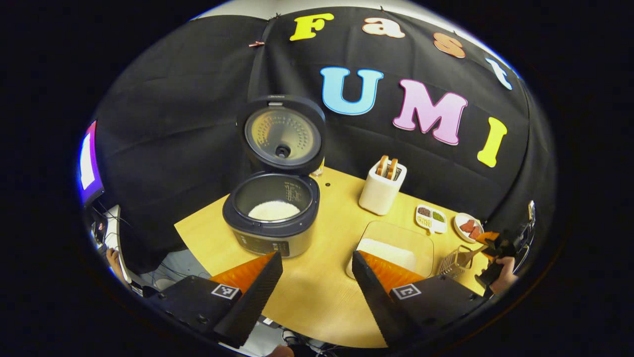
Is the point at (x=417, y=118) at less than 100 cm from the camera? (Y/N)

Y.

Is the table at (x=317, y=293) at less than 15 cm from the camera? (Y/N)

N.

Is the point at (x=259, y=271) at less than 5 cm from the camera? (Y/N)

N.

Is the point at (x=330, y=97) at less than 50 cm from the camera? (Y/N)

N.

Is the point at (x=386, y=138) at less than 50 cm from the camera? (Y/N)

N.

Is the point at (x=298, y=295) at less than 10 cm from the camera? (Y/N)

N.

